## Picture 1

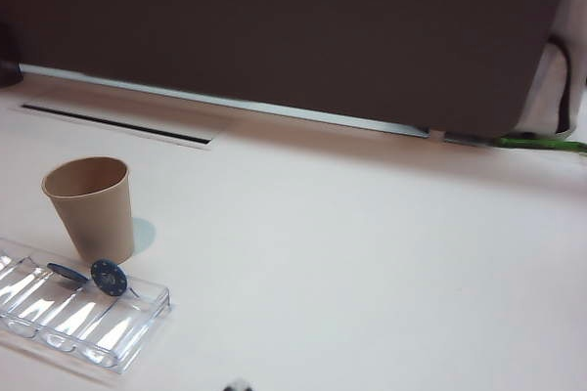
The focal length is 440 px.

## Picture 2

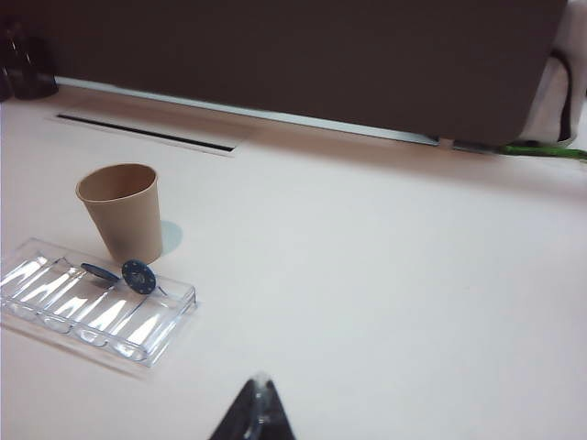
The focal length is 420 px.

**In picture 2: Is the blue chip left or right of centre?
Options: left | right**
left

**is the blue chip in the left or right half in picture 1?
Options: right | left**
left

